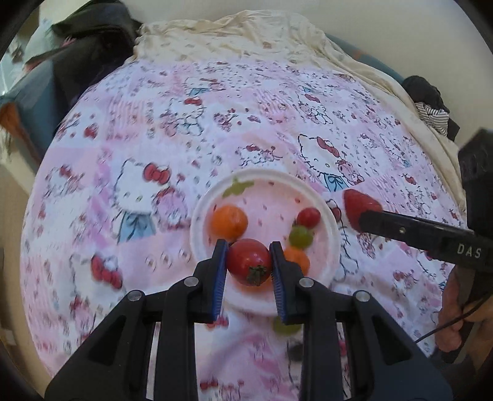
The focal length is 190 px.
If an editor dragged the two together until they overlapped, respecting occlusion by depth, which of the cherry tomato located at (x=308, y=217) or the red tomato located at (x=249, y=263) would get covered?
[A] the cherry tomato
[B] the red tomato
[A]
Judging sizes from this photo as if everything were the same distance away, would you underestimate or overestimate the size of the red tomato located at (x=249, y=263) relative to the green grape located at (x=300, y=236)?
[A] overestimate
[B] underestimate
[A]
